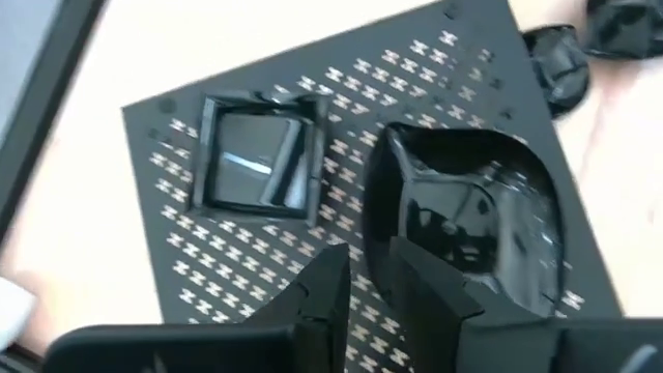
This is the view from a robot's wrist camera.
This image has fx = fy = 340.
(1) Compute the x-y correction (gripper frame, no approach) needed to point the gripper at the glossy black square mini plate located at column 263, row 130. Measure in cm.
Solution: 4.5 cm to the left, then 2.6 cm up.
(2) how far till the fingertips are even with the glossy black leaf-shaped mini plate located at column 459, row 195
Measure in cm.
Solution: 4.9 cm.
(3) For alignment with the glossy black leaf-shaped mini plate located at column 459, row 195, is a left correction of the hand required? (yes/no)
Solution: No.
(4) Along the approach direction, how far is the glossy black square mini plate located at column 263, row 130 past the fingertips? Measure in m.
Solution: 0.069 m.
